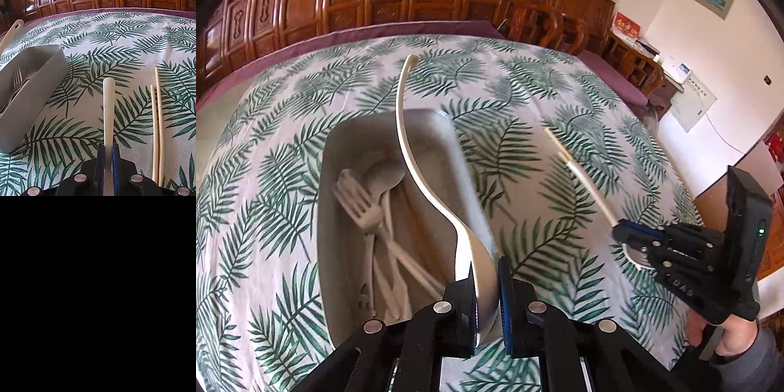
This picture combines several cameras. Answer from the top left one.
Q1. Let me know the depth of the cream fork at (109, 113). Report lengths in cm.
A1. 14.1 cm

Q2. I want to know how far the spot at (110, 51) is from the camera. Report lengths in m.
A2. 0.316 m

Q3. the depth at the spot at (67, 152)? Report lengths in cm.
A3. 17.1 cm

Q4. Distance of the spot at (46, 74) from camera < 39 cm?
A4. yes

